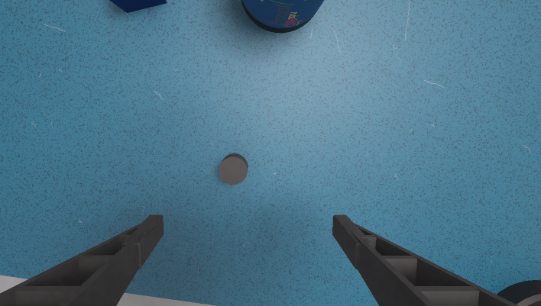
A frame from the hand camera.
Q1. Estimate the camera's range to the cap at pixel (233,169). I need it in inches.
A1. Somewhere near 9.2 inches.

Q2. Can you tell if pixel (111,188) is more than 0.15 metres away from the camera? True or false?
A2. true

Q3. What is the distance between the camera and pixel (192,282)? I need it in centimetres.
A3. Looks like 26.5 centimetres.

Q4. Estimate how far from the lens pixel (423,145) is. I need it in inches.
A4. I'd estimate 10.1 inches.

